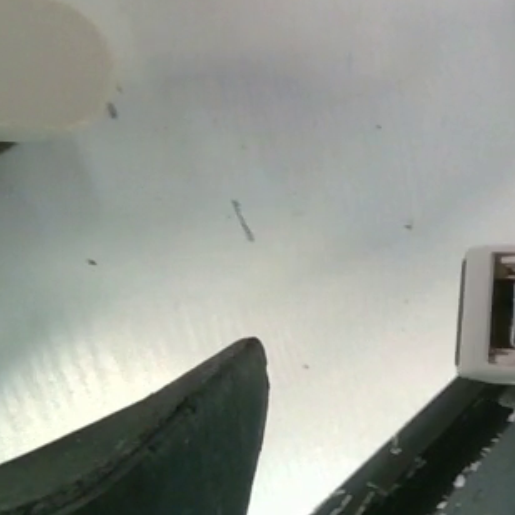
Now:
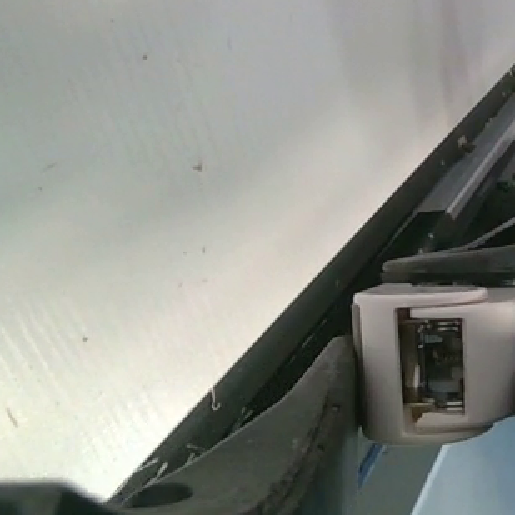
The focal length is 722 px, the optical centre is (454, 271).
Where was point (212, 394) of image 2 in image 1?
[394, 440]
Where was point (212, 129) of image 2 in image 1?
[423, 193]
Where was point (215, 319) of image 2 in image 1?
[408, 365]
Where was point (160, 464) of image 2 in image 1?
[345, 495]
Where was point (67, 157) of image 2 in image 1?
[312, 207]
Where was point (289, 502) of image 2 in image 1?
on the gripper
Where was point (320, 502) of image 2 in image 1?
on the gripper
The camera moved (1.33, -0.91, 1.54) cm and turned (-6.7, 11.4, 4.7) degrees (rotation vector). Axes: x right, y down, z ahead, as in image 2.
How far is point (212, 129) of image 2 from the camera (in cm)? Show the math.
In image 1: (423, 193)
Lens distortion: small
With the camera's turn undone = (423, 193) rotated by (6.7, -11.4, -4.7) degrees = (263, 111)
Disparity in x = 263 - 212 = 51 px
Pixels from centre = 263 - 454 = -191 px
Depth = (focal length * move right - pixels from centre * move ahead) / disparity = (722 * 1.33 - (-191) * 1.54) / 51 = (960.26 - (-294.14)) / 51 = 1254.4 / 51 = 24.6 cm
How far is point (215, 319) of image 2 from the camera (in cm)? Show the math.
In image 1: (408, 365)
Lens distortion: small
With the camera's turn undone = (408, 365) rotated by (6.7, -11.4, -4.7) degrees = (266, 291)
Disparity in x = 266 - 215 = 51 px
Pixels from centre = 266 - 454 = -188 px
Depth = (focal length * move right - pixels from centre * move ahead) / disparity = (722 * 1.33 - (-188) * 1.54) / 51 = (960.26 - (-289.52)) / 51 = 1249.78 / 51 = 24.5 cm
